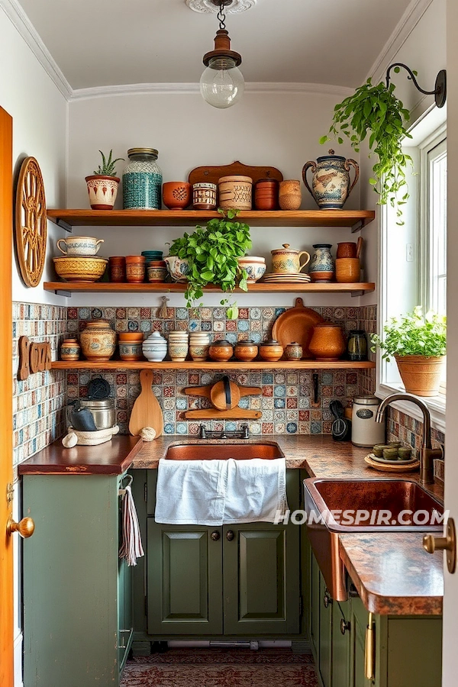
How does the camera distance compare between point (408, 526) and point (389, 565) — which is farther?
point (408, 526)

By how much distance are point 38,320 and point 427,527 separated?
71.1 inches

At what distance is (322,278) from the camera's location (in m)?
3.07

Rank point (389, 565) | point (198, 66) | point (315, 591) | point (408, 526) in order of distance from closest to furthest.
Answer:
point (389, 565), point (408, 526), point (315, 591), point (198, 66)

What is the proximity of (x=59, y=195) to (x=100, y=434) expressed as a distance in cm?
122

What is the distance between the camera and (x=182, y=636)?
2.77 metres

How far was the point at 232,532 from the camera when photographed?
2736mm

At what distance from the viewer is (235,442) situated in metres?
3.14

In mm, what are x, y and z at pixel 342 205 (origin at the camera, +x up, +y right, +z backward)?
(669, 551, -3037)

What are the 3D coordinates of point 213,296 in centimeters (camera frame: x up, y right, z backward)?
(24, -8, -326)

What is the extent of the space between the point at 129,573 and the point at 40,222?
1.59m

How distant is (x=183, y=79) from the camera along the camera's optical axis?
10.3ft

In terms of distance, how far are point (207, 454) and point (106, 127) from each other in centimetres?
177

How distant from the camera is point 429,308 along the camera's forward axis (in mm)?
2650

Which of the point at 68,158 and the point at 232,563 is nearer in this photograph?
the point at 232,563

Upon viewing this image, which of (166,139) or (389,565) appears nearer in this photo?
(389,565)

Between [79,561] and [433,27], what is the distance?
93.7 inches

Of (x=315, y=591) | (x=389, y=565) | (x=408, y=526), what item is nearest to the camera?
(x=389, y=565)

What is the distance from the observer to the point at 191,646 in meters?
2.88

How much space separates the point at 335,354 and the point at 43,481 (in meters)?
1.48

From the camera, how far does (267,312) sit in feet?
10.7

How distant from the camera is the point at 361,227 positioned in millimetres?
3156

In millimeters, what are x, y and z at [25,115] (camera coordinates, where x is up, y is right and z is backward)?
(927, -827, -2543)
